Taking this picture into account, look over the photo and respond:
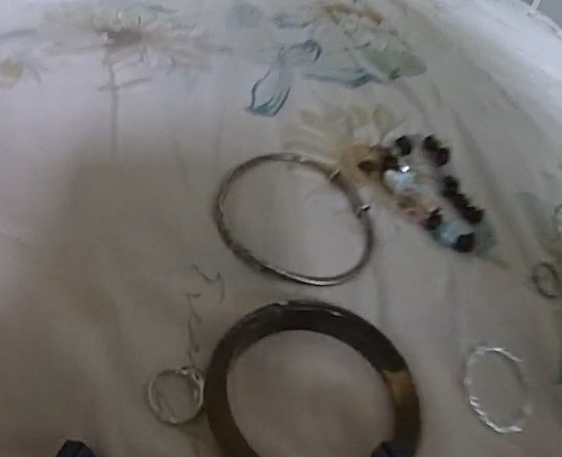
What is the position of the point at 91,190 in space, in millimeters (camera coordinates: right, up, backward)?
(-77, 18, -172)

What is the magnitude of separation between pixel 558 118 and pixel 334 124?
25.1 cm

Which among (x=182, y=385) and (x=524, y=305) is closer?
(x=182, y=385)

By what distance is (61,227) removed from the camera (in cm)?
15.7

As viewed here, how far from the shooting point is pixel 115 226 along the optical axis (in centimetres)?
16.4

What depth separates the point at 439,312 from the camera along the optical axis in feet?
0.59

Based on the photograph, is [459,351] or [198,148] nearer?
[459,351]

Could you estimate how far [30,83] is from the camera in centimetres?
20.7

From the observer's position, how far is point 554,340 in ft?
0.61

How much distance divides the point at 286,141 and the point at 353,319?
100mm

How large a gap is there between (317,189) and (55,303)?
0.12 m

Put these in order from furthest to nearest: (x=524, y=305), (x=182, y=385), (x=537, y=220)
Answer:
1. (x=537, y=220)
2. (x=524, y=305)
3. (x=182, y=385)

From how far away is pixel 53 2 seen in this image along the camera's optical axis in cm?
30.3

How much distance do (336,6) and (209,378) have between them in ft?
1.14

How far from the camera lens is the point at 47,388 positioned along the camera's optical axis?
11.6cm

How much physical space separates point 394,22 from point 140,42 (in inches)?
9.09

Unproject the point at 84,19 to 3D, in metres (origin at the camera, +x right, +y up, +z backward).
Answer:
(-0.135, 0.161, -0.279)

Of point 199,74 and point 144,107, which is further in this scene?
point 199,74

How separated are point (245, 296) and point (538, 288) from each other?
0.16 metres

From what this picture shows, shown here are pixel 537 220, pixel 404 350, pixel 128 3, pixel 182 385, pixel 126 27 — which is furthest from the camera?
pixel 128 3

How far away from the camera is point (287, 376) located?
0.471 ft

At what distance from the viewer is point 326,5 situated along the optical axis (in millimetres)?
361

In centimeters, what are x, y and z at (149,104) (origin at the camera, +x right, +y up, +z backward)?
(-6.5, 6.6, -21.6)
